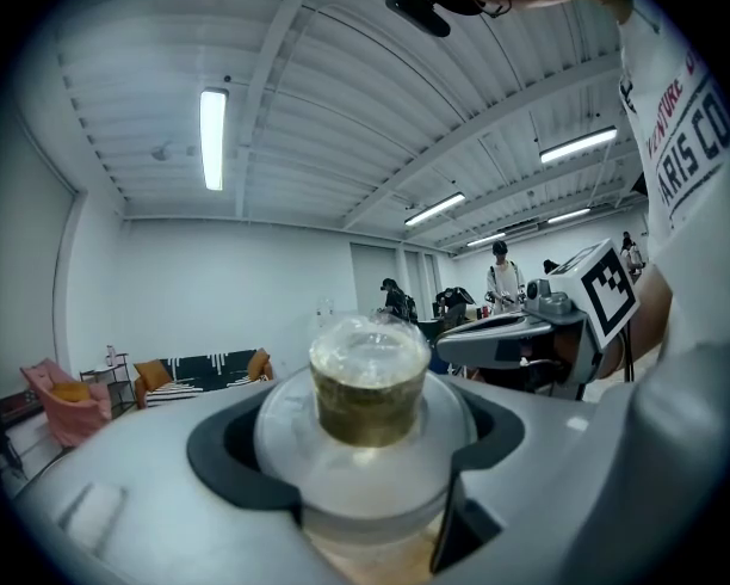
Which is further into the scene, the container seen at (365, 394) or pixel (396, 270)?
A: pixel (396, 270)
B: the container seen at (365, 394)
A
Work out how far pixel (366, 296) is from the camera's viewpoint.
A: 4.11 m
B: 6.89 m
A
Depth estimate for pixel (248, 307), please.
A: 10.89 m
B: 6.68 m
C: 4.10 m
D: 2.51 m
D
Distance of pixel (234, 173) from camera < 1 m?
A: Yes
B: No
B
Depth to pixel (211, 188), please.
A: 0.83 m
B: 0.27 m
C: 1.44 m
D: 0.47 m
C
